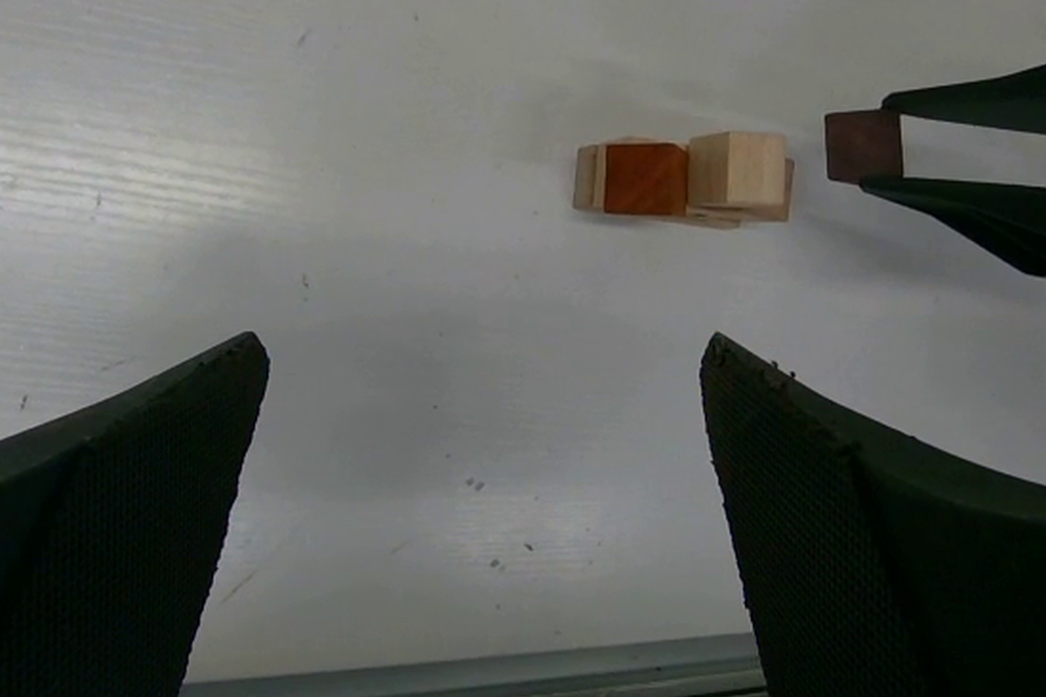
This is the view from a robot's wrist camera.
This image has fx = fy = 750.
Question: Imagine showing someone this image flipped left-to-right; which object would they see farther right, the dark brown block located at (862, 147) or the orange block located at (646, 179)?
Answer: the orange block

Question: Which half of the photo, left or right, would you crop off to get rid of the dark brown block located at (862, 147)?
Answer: right

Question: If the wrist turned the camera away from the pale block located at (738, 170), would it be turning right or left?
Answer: left

